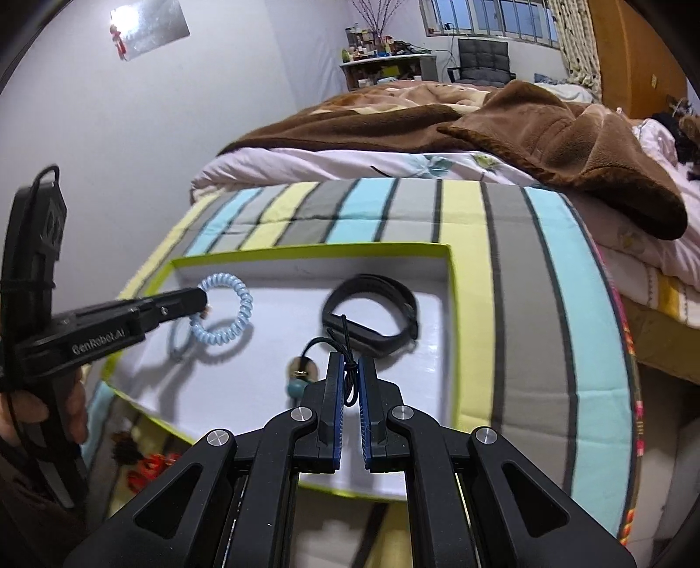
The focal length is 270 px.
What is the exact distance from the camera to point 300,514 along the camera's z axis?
10.7cm

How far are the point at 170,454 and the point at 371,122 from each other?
27.92 inches

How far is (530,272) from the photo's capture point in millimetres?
175

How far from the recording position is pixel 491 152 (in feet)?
1.242

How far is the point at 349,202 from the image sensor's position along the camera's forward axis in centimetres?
28.0

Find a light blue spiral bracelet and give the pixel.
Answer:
(232, 315)

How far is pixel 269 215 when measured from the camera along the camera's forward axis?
0.304 meters

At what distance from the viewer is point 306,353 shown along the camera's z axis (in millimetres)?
173

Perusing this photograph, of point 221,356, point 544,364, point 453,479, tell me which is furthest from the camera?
point 221,356

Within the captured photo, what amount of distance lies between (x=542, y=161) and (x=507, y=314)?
0.380 metres

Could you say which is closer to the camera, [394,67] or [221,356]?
[221,356]

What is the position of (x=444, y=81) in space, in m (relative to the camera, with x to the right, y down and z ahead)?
(0.820, -1.812, 1.657)

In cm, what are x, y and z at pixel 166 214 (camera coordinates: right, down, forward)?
(-90.0, -39.4, 107.5)

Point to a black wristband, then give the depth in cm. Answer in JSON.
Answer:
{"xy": [372, 315], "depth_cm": 18.2}

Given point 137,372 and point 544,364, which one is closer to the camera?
point 544,364

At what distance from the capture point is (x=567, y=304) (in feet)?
0.481

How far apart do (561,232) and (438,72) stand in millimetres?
2383

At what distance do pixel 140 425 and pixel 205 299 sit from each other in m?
0.130

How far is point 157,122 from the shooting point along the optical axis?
2.728ft
